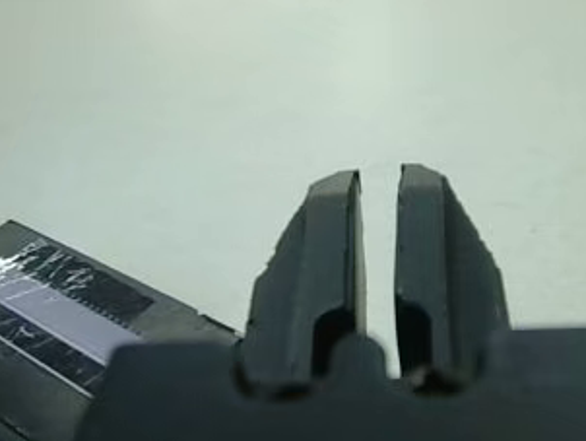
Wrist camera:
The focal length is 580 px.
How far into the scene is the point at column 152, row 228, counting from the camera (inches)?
10.8 in
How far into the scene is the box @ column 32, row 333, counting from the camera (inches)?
7.6 in
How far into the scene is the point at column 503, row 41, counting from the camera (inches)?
16.5 in
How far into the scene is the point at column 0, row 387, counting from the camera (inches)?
7.0 in
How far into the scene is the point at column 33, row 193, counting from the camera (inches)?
12.4 in
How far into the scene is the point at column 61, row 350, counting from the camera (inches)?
7.3 in
